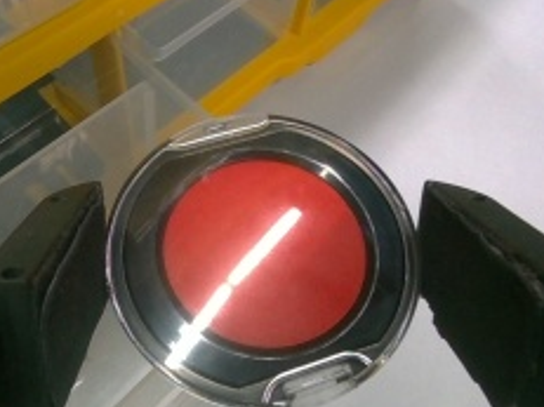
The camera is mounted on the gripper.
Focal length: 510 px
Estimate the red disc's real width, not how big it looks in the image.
Around 3.5 centimeters.
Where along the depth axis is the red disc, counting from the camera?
Around 8.8 centimeters.
